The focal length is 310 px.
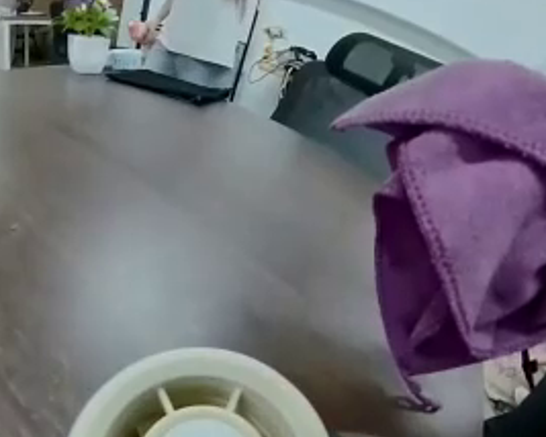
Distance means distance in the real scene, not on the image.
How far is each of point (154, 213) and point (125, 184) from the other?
0.04 meters

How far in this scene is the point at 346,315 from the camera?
7.80 inches

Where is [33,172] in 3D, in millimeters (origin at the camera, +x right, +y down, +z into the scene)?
(-184, -46, 202)

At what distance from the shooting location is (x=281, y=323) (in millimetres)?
169

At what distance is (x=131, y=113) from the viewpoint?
38.2cm

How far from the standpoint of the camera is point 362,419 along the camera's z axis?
0.444 feet

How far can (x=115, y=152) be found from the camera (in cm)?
27.4

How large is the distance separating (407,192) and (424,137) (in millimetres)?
21

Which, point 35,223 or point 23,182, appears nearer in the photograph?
point 35,223

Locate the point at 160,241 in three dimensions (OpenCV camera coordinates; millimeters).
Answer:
(-71, 13, 188)

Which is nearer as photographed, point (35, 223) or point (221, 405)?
point (221, 405)

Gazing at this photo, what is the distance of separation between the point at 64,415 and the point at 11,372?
0.03 metres

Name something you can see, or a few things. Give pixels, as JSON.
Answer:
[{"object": "cloth", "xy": [508, 215]}]

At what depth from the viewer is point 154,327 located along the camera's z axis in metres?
0.13

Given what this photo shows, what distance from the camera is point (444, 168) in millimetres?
111

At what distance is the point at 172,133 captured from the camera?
1.185 ft

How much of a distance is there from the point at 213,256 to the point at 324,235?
0.12m

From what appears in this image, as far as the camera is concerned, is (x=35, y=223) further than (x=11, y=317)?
Yes
